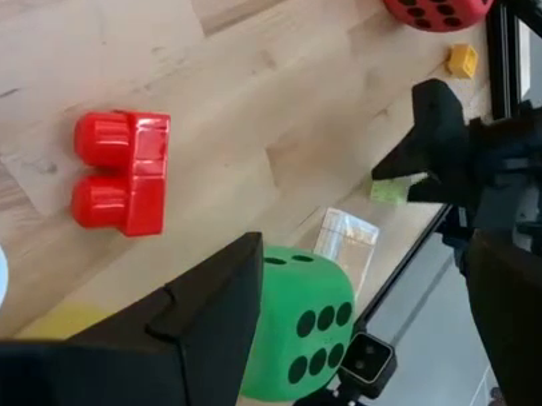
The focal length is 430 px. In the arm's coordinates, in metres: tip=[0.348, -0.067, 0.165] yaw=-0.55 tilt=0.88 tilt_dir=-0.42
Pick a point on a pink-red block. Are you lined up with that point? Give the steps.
Pink-red block: pixel (123, 171)
Going straight down, the gripper lands at: (96, 161)
Offset right in the image ≈ 0.011 m
Offset up in the image ≈ -0.006 m
Image right, in the arm's axes = (cos(yaw), sin(yaw)) = (cos(-0.55), sin(-0.55)) = (0.853, -0.523)
Image up, in the arm's axes = (-sin(yaw), cos(yaw)) = (0.523, 0.853)
Move = offset right * image right + offset up * image up = 0.011 * (0.853, -0.523) + (-0.006) * (0.523, 0.853) = (0.006, -0.011) m
New position = tip + move = (0.348, -0.067) + (0.006, -0.011) = (0.354, -0.078) m
Distance to move = sqrt(0.006^2 + (-0.011)^2) = 0.013 m
Lined up (within 0.02 m)? 0.013 < 0.02, so yes
